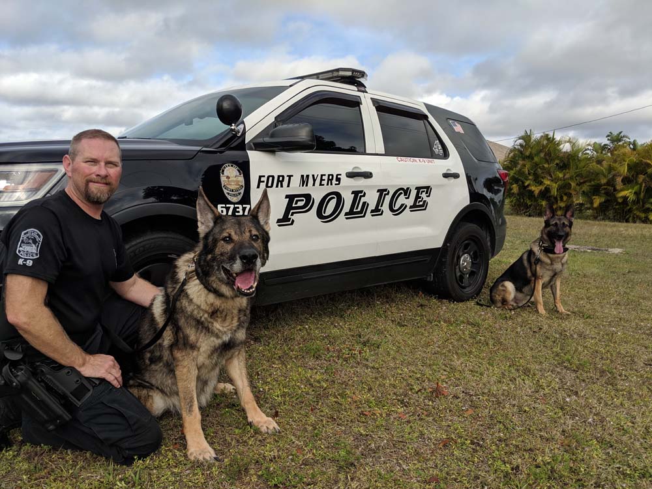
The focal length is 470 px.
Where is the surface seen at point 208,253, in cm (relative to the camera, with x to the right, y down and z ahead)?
(-63, 5, 253)

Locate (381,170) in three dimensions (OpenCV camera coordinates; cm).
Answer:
(48, -65, 413)

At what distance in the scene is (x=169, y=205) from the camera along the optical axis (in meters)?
2.93

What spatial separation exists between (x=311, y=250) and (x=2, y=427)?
7.26 ft

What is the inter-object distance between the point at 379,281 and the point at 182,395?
236 centimetres

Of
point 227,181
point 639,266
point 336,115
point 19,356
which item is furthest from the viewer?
point 639,266

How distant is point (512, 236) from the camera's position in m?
12.2

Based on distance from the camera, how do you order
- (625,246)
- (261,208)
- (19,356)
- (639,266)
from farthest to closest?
1. (625,246)
2. (639,266)
3. (261,208)
4. (19,356)

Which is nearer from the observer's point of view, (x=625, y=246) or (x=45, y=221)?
(x=45, y=221)

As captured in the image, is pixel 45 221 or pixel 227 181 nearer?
pixel 45 221

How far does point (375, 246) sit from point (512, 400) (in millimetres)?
1698

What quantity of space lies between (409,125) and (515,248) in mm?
6383

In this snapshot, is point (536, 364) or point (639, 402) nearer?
point (639, 402)

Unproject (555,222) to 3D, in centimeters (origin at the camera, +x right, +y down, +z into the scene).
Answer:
(255, -25, 523)

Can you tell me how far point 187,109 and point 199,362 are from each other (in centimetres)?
246

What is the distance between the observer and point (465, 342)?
4109mm

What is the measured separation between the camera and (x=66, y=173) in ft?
8.09

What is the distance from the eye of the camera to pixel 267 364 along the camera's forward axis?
352 centimetres

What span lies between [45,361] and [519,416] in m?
2.63

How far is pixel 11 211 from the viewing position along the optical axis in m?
2.51

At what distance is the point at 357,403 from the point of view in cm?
300

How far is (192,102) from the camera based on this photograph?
4.23 m

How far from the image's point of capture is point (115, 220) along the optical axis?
270 cm
